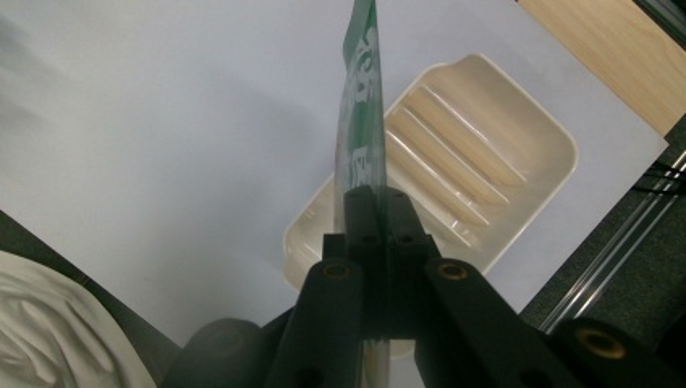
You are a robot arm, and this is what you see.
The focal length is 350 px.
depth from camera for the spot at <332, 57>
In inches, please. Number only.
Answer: 14
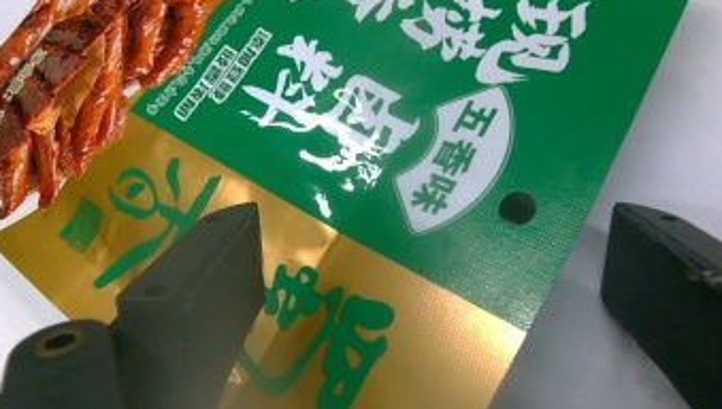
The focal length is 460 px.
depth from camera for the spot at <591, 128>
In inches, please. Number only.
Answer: 4
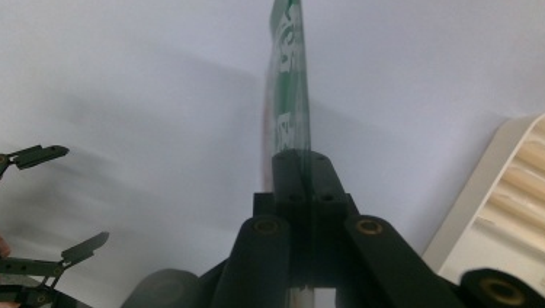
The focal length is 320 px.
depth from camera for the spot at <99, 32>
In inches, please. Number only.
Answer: 12
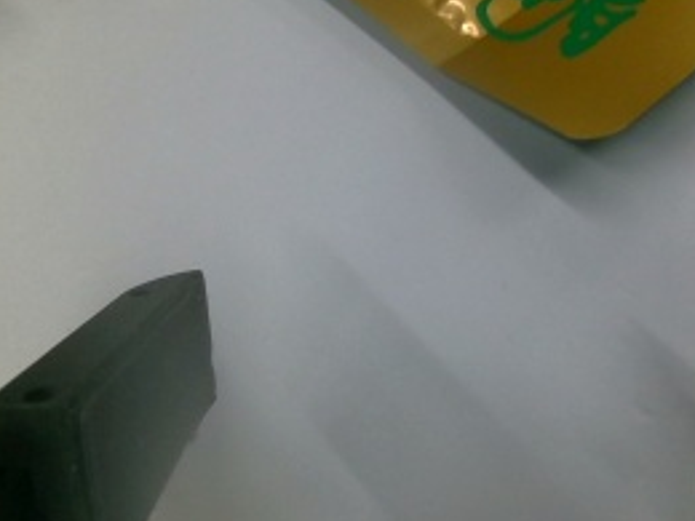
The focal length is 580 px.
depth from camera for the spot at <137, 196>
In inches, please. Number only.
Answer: 6
